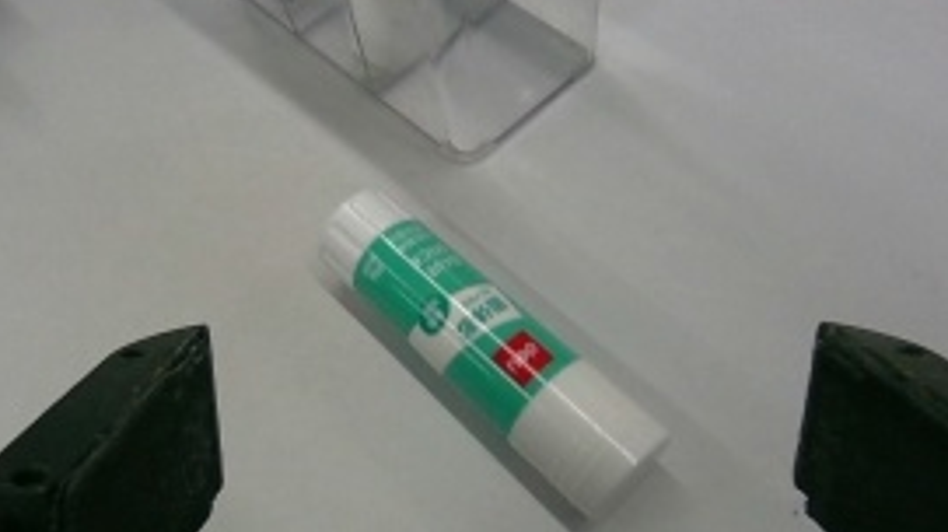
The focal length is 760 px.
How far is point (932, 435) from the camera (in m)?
0.074
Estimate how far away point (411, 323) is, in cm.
17.8
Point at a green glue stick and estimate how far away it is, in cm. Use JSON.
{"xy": [585, 435], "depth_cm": 15.8}
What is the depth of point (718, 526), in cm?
16.9
